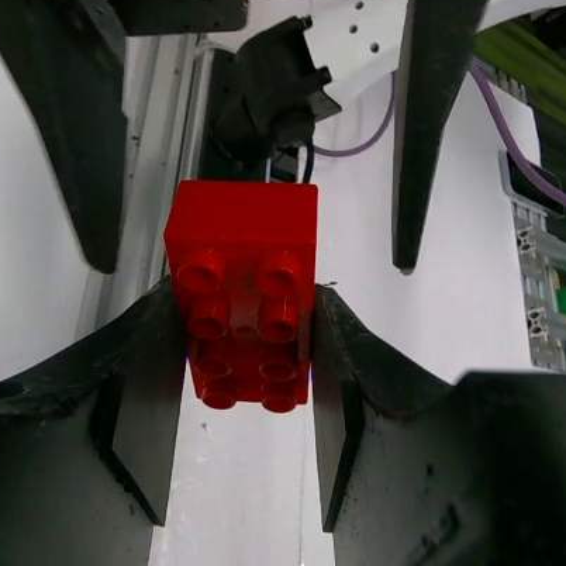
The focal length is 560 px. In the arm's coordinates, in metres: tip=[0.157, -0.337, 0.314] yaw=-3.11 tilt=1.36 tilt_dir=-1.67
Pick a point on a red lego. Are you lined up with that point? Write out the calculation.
Red lego: at (242, 313)
Going straight down, the gripper lands at: (33, 412)
Error right in the image: about -0.010 m (as if seen from straight overhead; perspective puts the point's pixel right of the landing spot)
Error up in the image: about -0.011 m (as if seen from straight overhead; perspective puts the point's pixel above the landing spot)
Image right, in the arm's axes = (cos(yaw), sin(yaw)) = (cos(-3.11), sin(-3.11)) = (-1.000, -0.032)
Image up, in the arm's axes = (-sin(yaw), cos(yaw)) = (0.032, -1.000)
Move = error right * image right + error up * image up = -0.010 * (-1.000, -0.032) + (-0.011) * (0.032, -1.000) = (0.010, 0.011) m
Target = tip + move = (0.157, -0.337) + (0.010, 0.011) = (0.167, -0.326) m
Length of the move = sqrt(0.010^2 + 0.011^2) = 0.015 m
Lined up (within 0.02 m)? 0.015 < 0.02, so yes
